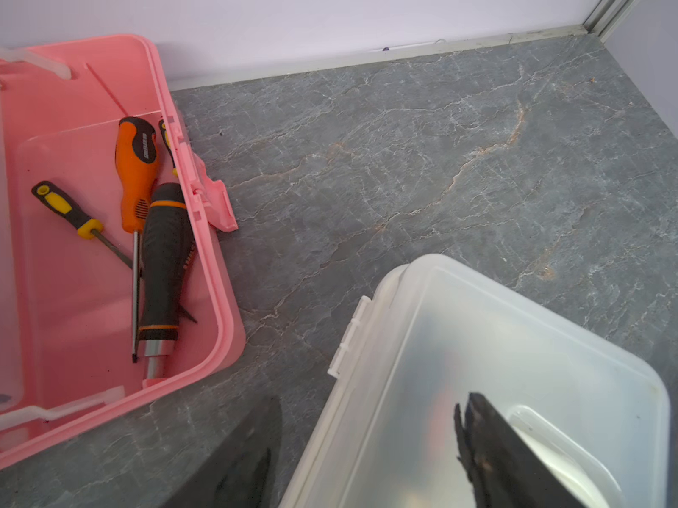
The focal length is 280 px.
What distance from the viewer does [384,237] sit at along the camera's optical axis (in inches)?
11.16

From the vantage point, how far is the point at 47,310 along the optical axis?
24.8 cm

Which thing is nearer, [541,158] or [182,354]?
[182,354]

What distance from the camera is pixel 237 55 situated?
342mm

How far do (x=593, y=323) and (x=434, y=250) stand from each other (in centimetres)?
17.4

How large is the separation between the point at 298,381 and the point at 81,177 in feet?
0.867

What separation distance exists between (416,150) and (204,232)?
238mm

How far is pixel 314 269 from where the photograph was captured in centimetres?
26.9

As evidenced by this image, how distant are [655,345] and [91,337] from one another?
51.4 centimetres

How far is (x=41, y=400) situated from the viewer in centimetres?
22.8

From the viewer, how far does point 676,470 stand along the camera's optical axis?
22.4 centimetres

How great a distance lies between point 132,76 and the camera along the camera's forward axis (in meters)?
0.274

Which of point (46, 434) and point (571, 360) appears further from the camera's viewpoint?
point (46, 434)

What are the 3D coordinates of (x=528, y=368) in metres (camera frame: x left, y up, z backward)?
(-0.092, -0.052, -0.130)

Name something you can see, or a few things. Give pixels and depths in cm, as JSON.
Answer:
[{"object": "grey stone-patterned floor", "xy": [440, 153], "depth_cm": 32.2}, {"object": "pink toolbox", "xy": [88, 286], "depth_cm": 25.4}, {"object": "black-handled screwdriver", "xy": [163, 264], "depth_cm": 23.4}, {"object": "orange-handled screwdriver", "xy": [137, 167], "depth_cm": 26.3}]

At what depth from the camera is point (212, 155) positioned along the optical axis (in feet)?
0.996

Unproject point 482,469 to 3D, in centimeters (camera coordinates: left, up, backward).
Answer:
(-4.2, -5.8, -7.9)
